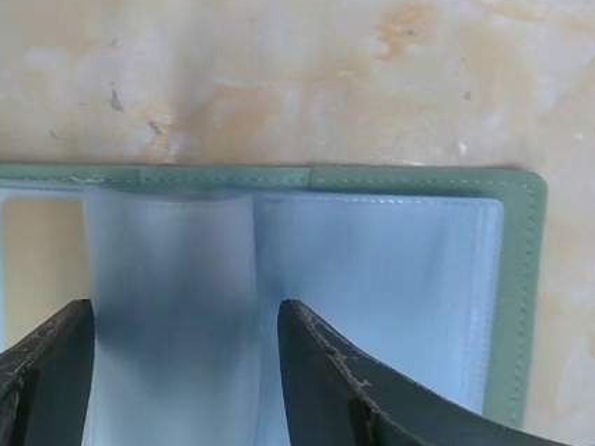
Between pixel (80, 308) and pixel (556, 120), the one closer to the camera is pixel (80, 308).
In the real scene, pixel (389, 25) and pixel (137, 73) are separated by 63 mm, point to point.
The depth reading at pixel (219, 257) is 144 mm.
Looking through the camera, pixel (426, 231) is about 159 mm away.
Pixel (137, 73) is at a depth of 147 mm.
